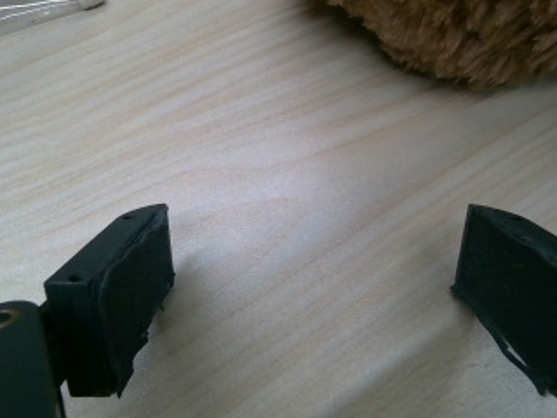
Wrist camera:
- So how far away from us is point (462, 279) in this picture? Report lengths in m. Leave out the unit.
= 0.096
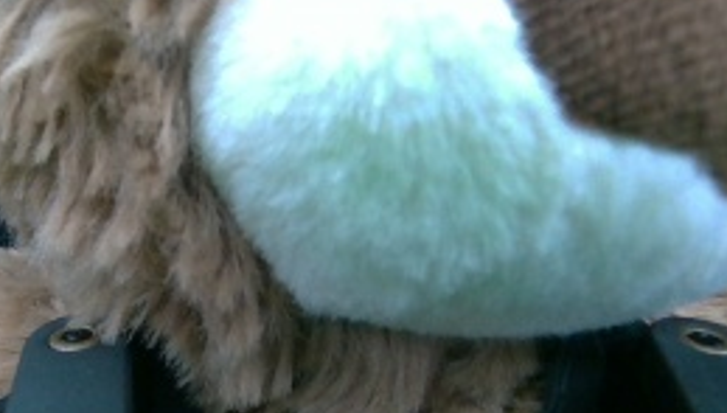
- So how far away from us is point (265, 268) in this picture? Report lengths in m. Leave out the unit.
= 0.066
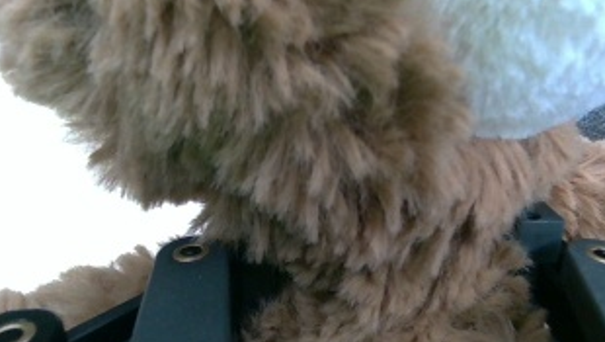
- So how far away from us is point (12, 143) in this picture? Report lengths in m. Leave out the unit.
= 0.262
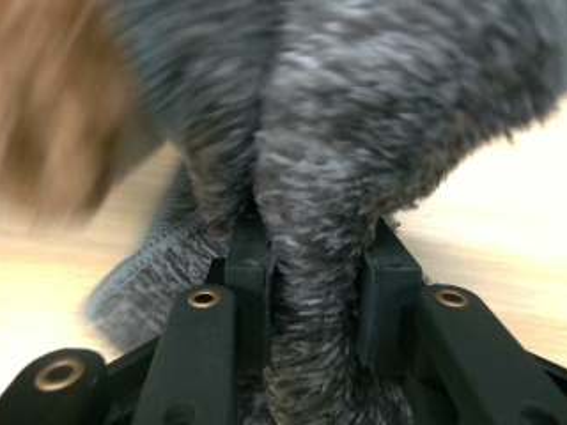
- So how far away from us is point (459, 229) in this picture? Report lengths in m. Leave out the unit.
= 0.143
